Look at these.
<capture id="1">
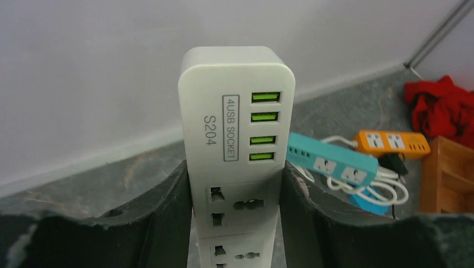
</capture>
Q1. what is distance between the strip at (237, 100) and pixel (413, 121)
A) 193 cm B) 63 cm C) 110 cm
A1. B)

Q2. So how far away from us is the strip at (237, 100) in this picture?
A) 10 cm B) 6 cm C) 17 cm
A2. A)

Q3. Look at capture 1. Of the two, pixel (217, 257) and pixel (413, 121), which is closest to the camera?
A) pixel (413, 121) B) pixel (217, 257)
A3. B)

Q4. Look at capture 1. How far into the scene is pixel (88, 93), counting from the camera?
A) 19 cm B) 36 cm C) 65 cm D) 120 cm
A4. B)

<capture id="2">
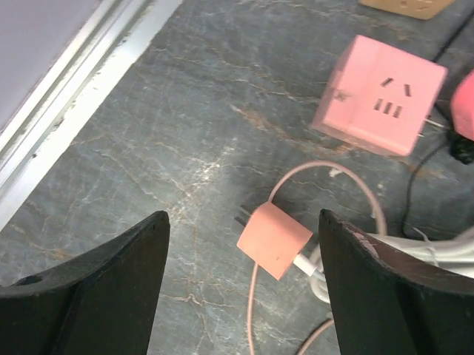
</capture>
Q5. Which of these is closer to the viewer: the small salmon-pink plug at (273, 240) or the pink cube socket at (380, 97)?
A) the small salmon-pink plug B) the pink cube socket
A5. B)

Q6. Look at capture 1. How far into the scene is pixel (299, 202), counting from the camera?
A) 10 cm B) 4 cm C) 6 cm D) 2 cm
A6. A)

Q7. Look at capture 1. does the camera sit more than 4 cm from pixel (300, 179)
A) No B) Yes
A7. B)

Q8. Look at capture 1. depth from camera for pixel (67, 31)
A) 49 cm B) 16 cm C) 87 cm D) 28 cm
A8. D)

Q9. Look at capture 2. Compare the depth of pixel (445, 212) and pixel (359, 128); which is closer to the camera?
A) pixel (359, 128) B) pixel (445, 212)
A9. A)

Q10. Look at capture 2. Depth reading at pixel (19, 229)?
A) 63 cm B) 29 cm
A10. B)

